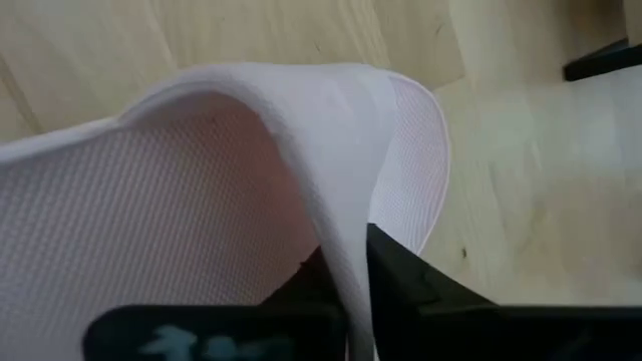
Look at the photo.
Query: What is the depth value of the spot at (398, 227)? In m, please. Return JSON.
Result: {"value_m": 0.161}
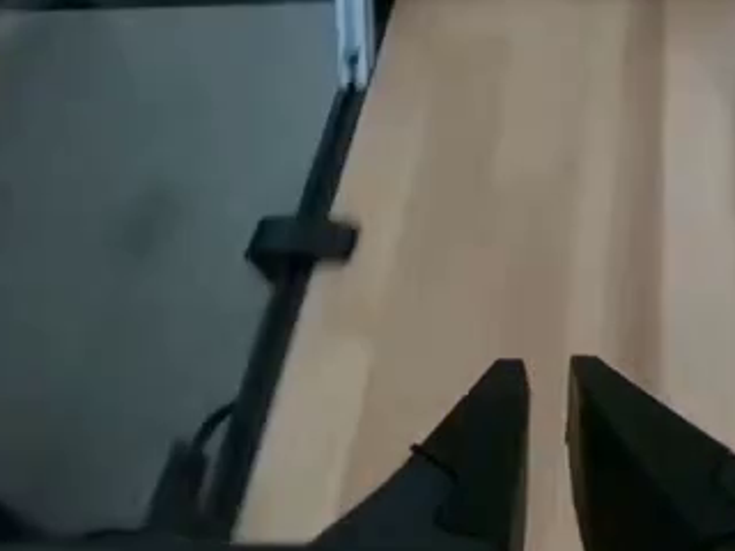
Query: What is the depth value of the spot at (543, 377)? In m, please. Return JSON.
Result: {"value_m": 0.343}
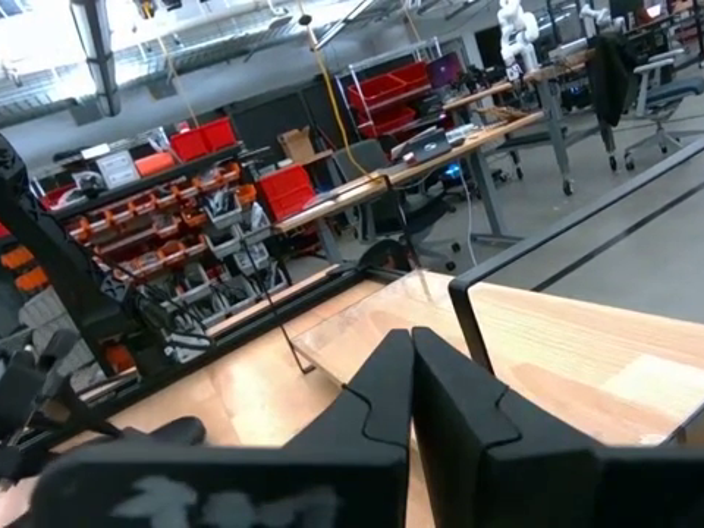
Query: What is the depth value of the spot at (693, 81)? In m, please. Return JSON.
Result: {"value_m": 3.661}
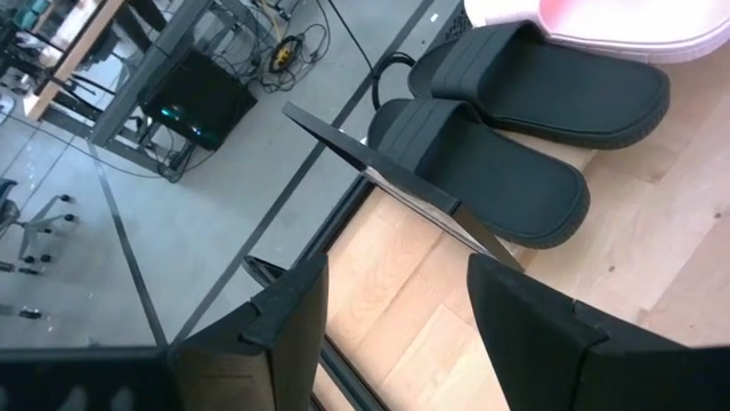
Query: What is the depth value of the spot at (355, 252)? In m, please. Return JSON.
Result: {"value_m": 0.459}
